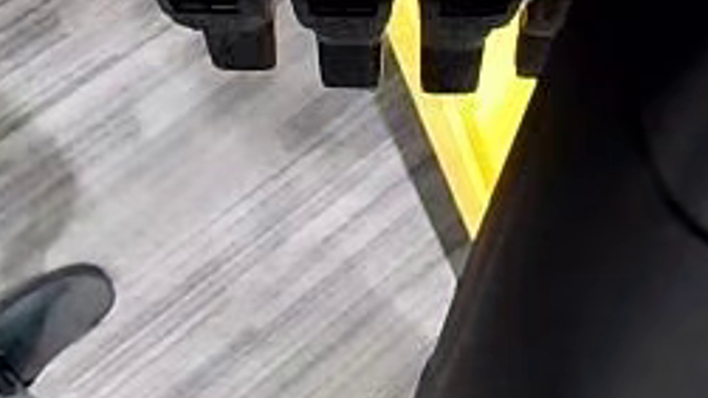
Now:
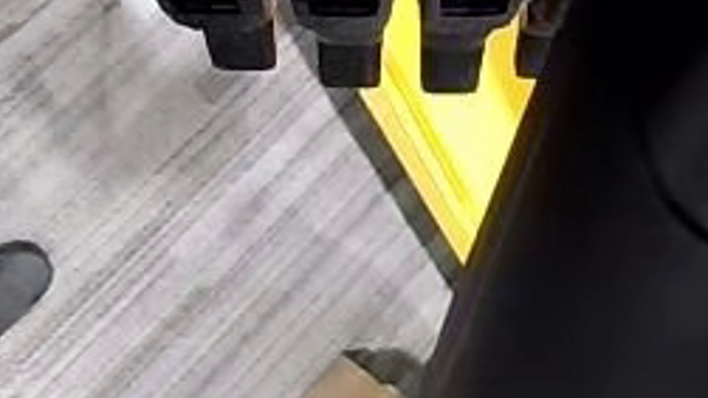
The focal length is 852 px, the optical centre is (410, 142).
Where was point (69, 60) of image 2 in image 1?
[162, 95]
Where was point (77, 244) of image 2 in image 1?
[141, 272]
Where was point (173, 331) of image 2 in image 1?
[217, 369]
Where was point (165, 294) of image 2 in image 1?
[215, 332]
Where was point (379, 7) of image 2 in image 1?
on the gripper
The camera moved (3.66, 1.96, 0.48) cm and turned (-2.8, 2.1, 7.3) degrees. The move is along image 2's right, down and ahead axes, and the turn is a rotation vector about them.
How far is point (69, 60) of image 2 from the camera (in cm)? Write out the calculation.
In image 1: (162, 95)
Lens distortion: small
Corrected for the turn = (162, 95) rotated by (2.8, -2.1, -7.3) degrees = (120, 87)
Disparity in x = 120 - 69 = 51 px
Pixels from centre = 120 - 410 = -290 px
Depth = (focal length * move right - pixels from centre * move ahead) / disparity = (852 * 3.66 - (-290) * 0.48) / 51 = (3118.32 - (-139.2)) / 51 = 3257.52 / 51 = 63.9 cm
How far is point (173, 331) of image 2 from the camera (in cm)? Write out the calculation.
In image 1: (217, 369)
Lens distortion: small
Corrected for the turn = (217, 369) rotated by (2.8, -2.1, -7.3) degrees = (214, 351)
Disparity in x = 214 - 173 = 41 px
Pixels from centre = 214 - 410 = -196 px
Depth = (focal length * move right - pixels from centre * move ahead) / disparity = (852 * 3.66 - (-196) * 0.48) / 41 = (3118.32 - (-94.08)) / 41 = 3212.4 / 41 = 78.4 cm
